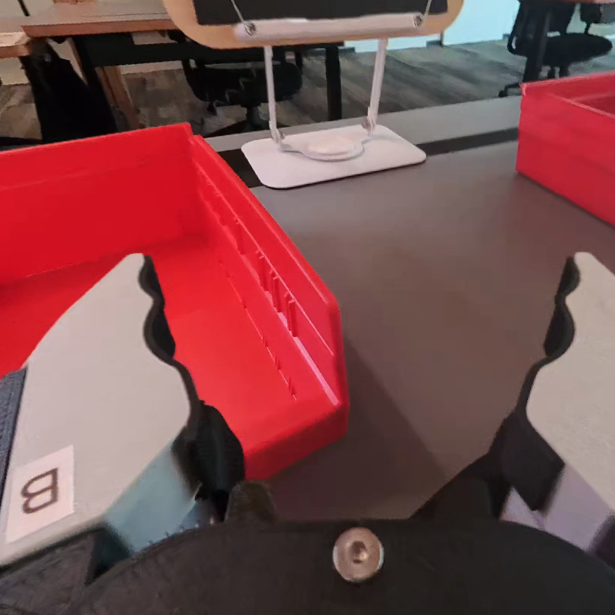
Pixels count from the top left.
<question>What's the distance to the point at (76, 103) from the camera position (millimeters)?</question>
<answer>Looks like 1812 mm.</answer>
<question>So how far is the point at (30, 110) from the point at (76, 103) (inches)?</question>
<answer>That's roughly 72.5 in.</answer>
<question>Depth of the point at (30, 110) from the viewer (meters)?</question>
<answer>It's 3.211 m away.</answer>
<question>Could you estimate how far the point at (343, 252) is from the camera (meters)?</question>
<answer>It's about 0.384 m away.</answer>
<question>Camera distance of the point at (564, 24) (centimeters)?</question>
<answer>Somewhere near 239.1 cm.</answer>
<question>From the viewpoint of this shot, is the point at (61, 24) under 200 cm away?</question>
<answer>Yes.</answer>
